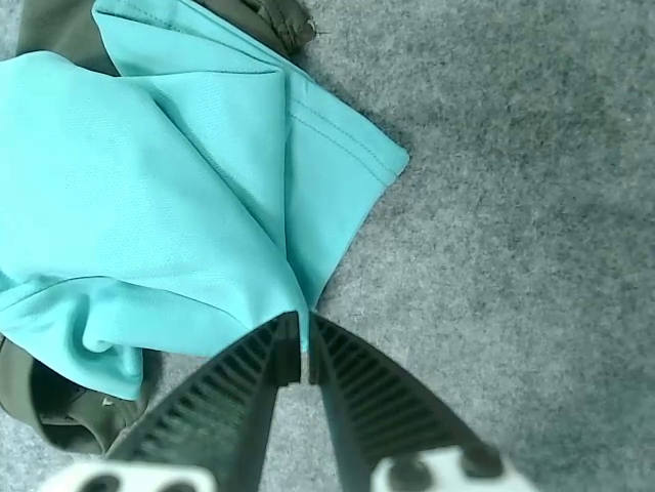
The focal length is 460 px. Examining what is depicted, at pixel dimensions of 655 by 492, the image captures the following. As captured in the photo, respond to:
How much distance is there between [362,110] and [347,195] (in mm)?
34

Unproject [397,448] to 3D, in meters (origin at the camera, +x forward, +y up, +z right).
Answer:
(0.081, -0.036, 0.014)

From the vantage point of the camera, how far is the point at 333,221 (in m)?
0.192

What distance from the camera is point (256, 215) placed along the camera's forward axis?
0.574 feet

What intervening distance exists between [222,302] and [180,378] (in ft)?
0.227

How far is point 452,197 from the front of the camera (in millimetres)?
190

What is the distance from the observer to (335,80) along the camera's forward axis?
185 millimetres

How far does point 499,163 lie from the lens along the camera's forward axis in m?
0.186

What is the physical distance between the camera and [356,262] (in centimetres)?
20.0

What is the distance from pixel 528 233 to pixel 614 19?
8.4cm

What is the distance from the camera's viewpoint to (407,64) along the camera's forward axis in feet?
0.597

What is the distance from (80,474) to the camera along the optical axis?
0.239ft

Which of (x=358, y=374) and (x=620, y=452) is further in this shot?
(x=620, y=452)

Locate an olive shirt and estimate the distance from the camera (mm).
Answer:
[60,415], 194 mm

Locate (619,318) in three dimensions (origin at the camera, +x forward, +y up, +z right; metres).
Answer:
(0.193, -0.031, 0.124)

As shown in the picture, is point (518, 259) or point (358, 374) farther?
point (518, 259)

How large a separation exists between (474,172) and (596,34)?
6.5 centimetres
